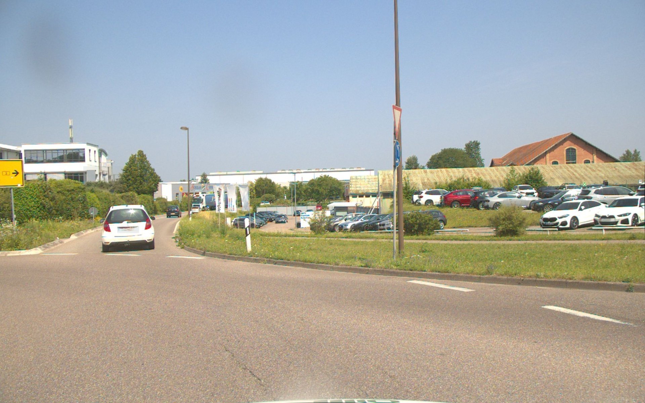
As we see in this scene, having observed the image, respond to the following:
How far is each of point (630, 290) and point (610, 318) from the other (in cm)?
240

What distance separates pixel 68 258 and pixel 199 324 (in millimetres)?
12318

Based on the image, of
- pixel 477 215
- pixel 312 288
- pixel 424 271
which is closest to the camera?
pixel 312 288

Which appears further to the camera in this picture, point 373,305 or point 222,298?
point 222,298

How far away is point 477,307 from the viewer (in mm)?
7769

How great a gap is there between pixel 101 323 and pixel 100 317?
0.49 m

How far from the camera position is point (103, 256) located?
17.7 m

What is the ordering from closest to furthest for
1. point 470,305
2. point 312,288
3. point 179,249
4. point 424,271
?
point 470,305 → point 312,288 → point 424,271 → point 179,249

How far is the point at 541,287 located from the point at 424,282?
6.74 feet

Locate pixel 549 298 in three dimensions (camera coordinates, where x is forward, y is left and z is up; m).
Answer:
(8.41, -3.43, -1.48)

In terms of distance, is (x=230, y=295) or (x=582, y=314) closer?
(x=582, y=314)

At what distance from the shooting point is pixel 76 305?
877 cm

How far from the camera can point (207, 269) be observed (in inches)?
516

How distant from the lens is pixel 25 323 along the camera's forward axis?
739 cm

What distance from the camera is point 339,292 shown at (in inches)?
367

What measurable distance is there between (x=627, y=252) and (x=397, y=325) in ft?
30.8

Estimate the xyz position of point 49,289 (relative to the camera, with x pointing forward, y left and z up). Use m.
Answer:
(10.68, 5.49, -1.71)

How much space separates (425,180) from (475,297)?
71.0 m

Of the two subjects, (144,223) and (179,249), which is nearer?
(144,223)

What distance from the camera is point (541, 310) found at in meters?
7.46

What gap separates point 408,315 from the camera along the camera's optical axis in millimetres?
7416

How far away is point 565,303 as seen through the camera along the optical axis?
7.98 meters

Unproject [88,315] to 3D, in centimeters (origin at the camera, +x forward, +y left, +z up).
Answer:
(803, 354, -165)
